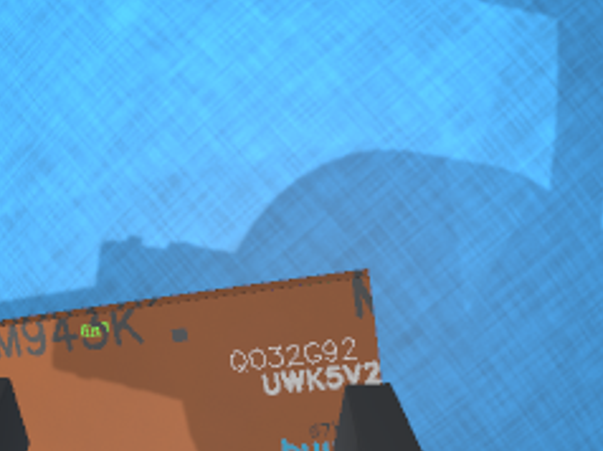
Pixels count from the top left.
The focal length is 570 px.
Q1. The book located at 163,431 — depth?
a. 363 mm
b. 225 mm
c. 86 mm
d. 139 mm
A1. d

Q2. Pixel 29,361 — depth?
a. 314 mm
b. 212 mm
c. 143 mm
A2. c

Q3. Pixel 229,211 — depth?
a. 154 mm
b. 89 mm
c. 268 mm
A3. a

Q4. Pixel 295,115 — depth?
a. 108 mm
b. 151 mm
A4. b

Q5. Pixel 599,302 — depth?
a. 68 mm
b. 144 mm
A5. b

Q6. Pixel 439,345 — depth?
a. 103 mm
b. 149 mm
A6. b

